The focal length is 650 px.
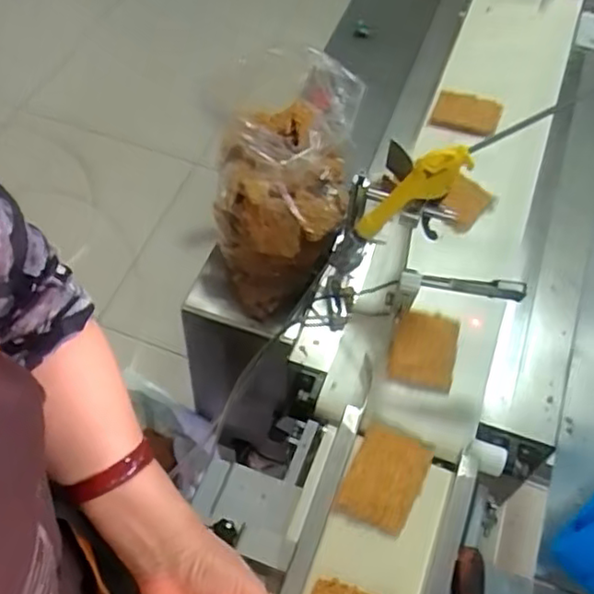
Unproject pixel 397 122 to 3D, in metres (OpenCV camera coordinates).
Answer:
(0.167, -0.290, 1.159)

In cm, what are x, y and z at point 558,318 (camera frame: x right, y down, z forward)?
(30.8, 2.7, 80.3)

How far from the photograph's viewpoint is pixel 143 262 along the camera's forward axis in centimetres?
177.1

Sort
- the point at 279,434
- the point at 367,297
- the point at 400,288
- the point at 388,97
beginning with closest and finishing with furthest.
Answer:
the point at 400,288 < the point at 367,297 < the point at 279,434 < the point at 388,97

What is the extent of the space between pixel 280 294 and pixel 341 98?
0.252m

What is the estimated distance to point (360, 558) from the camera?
58.8cm

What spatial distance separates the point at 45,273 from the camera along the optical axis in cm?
39.8

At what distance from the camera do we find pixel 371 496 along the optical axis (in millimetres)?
624

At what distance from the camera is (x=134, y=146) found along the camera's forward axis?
174.3cm

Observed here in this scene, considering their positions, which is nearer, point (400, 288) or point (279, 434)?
point (400, 288)

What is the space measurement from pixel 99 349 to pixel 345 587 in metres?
0.322

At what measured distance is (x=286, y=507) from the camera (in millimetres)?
610

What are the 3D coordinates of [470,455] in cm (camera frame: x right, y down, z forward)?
(16.9, 15.6, 64.5)

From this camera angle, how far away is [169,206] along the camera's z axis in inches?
69.11

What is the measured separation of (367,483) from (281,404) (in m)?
0.346

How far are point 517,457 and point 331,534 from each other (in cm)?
21.5

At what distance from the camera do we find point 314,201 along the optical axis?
82.0 centimetres

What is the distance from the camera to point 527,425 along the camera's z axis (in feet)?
2.325

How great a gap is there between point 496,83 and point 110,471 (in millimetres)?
969

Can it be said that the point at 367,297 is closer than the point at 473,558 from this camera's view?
No

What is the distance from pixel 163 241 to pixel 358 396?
1.182m

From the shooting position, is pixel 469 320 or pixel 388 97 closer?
pixel 469 320

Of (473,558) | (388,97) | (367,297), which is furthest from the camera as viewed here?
(388,97)
